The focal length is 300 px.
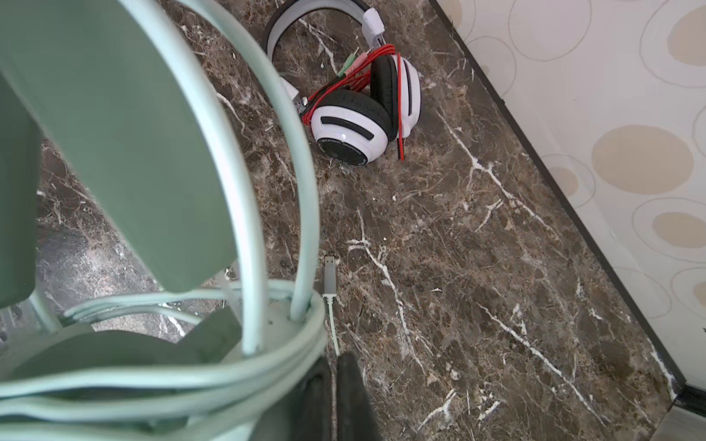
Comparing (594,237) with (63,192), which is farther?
(594,237)

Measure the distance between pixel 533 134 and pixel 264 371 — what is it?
58.4 centimetres

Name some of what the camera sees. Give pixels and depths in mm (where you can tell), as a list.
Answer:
- pale cable (132, 391)
- plug (329, 276): 393 mm

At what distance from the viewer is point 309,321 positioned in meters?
0.090

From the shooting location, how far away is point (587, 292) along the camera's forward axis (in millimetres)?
512

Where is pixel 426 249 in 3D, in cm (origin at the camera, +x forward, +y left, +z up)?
(43.7, -10.5, -3.8)

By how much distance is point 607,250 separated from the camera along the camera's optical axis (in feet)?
1.795

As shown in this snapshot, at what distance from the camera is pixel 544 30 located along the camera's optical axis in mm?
419

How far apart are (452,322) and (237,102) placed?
0.412 metres

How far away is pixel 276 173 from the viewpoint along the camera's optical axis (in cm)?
38.4

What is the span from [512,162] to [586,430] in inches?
15.57

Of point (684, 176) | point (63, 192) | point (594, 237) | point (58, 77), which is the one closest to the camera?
point (58, 77)

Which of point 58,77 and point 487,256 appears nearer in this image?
point 58,77

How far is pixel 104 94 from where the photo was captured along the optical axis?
0.065m

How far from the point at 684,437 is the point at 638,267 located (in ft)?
0.933

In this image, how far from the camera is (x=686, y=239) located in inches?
17.67

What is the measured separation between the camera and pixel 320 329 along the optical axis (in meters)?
0.090

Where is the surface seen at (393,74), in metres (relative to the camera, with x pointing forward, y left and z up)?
(0.335, -0.045, 0.159)
